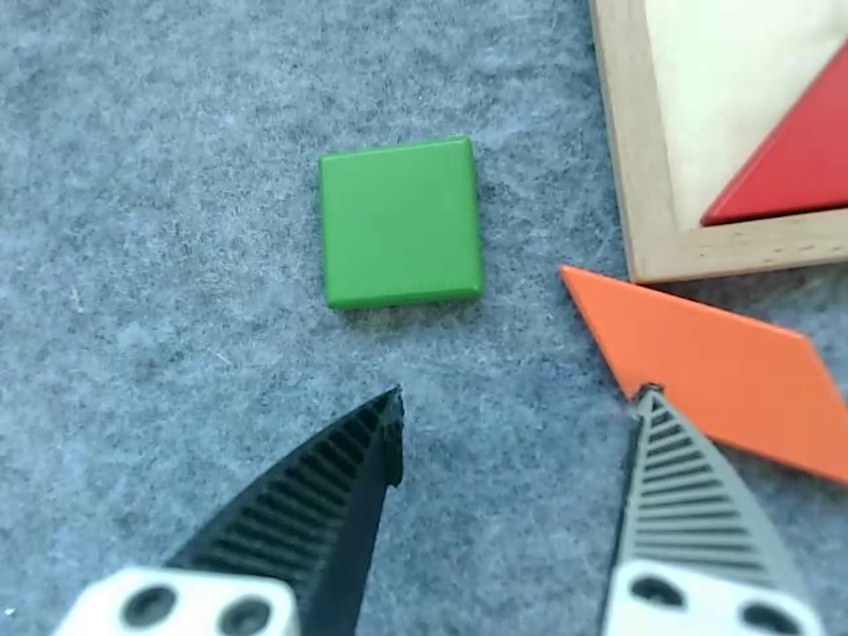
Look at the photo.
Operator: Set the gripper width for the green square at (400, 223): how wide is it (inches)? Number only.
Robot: 1.4
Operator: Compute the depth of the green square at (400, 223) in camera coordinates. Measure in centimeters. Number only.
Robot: 12.9
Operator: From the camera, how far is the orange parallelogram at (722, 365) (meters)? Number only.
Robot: 0.117
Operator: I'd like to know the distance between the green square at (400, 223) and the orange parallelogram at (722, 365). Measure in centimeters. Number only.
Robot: 7.1
